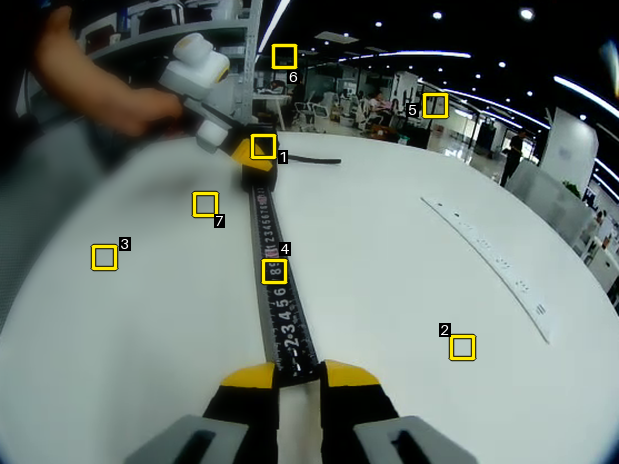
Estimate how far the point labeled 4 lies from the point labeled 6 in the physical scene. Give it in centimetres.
671.2 cm or so.

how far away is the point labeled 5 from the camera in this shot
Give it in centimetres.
It's roughly 483.1 cm from the lens.

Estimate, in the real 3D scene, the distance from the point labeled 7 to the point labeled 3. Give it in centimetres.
My estimate is 13.7 cm.

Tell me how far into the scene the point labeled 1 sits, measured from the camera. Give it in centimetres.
27.5 cm, roughly.

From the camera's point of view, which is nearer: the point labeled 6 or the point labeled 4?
It looks like the point labeled 4 is nearer.

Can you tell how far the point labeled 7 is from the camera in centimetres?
26.8 cm, roughly.

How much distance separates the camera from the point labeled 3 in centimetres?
The depth is 17.1 cm.

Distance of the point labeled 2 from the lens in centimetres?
Depth: 13.9 cm.

